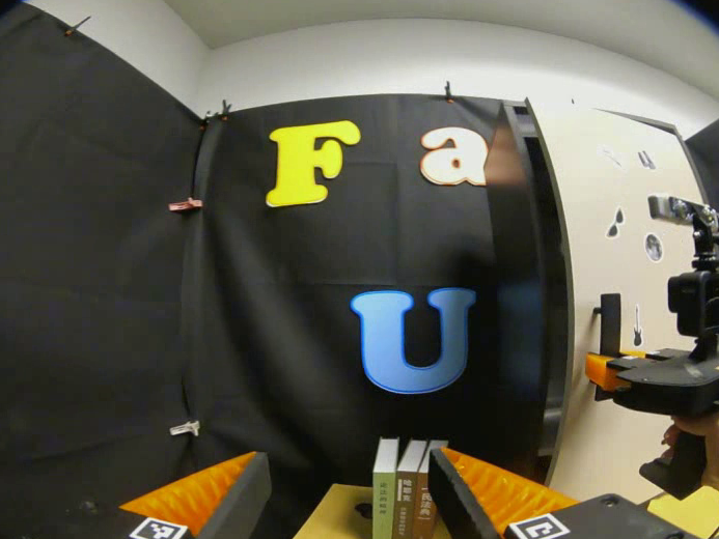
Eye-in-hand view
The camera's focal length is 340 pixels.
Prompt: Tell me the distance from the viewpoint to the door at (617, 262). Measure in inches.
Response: 15.7

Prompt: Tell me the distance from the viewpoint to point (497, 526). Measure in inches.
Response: 2.6

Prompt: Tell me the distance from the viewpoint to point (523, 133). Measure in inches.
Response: 18.3

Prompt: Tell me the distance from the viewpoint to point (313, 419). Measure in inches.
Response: 32.0

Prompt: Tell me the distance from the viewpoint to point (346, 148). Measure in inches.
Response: 37.3

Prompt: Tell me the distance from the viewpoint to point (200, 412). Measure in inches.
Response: 30.2

